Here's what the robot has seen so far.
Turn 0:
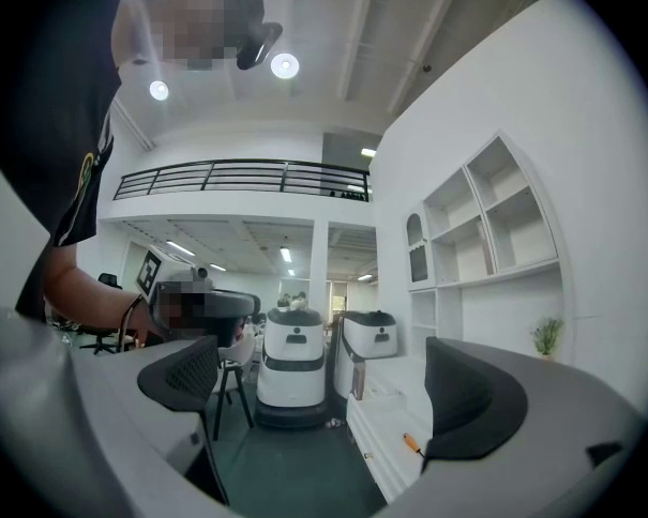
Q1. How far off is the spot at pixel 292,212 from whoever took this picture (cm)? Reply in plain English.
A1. Somewhere near 227.1 cm.

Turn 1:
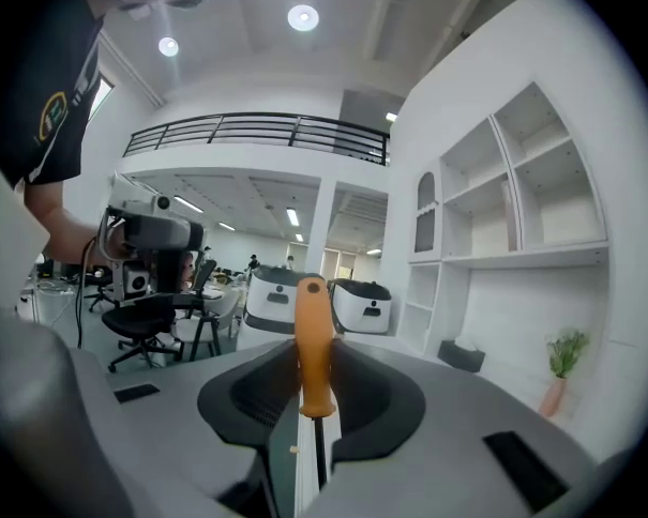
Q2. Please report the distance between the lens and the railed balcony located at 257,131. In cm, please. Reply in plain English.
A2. Looks like 212.2 cm.

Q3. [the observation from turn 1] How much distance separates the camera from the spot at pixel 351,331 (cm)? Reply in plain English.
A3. Close to 125.3 cm.

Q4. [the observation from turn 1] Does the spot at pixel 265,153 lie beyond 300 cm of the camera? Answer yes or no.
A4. No

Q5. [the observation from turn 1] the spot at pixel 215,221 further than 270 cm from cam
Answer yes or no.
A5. Yes

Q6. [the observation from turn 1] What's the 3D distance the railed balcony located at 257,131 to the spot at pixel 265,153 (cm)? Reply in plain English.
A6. It comes to 70.9 cm.

